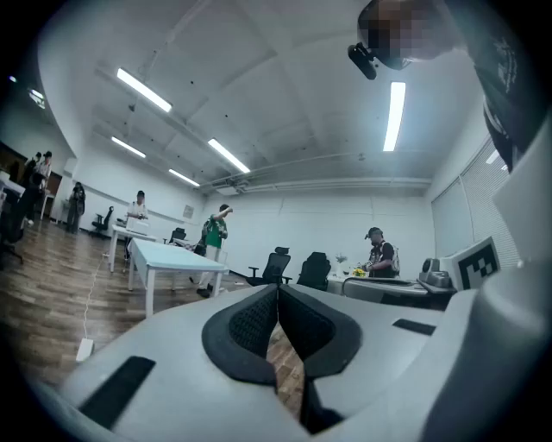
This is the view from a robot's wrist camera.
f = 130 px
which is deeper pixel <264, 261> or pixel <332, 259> pixel <264, 261>
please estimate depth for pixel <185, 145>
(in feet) 10.3
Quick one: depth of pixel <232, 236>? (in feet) 14.8
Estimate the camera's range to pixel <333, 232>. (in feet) 9.8
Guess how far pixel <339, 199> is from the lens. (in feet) 10.3
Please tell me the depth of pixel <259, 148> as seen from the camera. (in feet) 10.8
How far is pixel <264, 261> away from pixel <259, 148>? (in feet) 10.4
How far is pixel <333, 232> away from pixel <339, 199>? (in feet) 2.9
